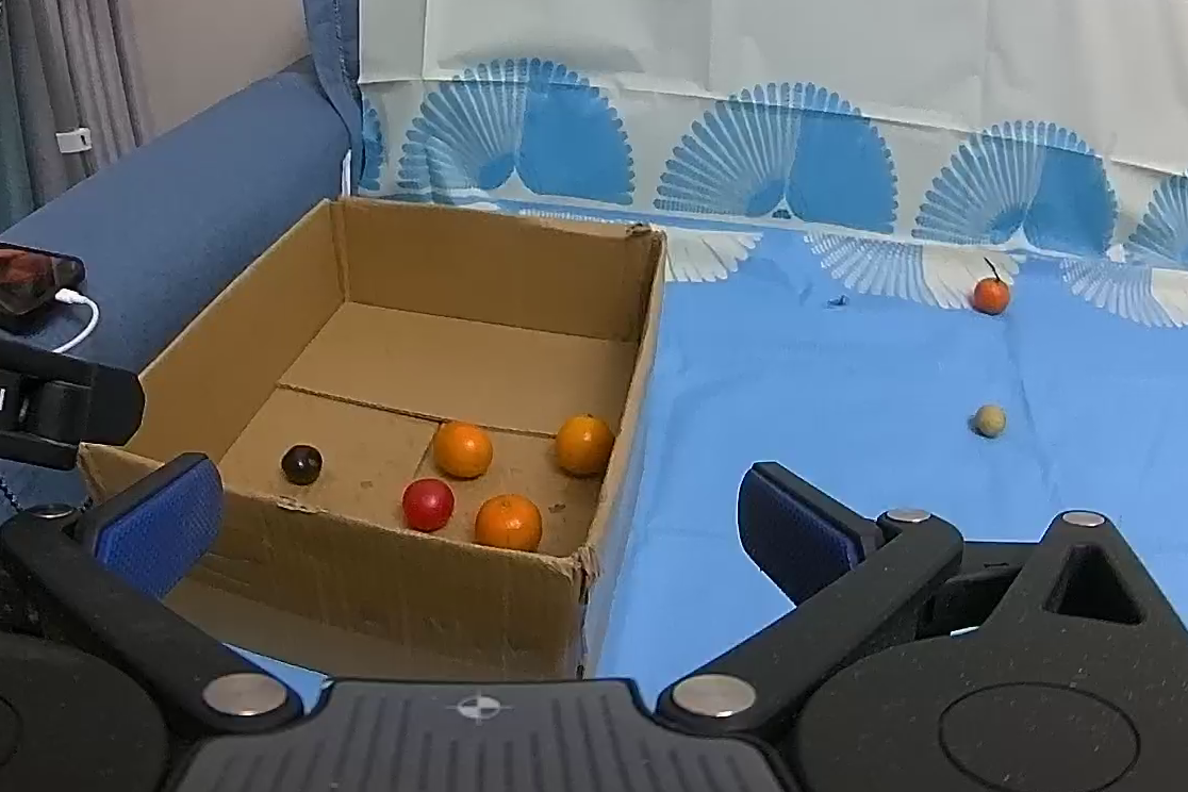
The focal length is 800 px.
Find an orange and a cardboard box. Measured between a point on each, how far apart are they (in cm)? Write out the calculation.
Orange: at (510, 524), depth: about 43.3 cm
Cardboard box: at (385, 317), depth: about 67.8 cm
Difference across the image: about 14.3 cm
Depth difference = 67.8 - 43.3 = 24.5 cm
Straight-line distance = sqrt(difference across the image^2 + depth difference^2) = sqrt(14.3^2 + 24.5^2) = 28.4 cm
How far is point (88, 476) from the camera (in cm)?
38.6
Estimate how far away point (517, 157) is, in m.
0.881
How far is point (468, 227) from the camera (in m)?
0.638
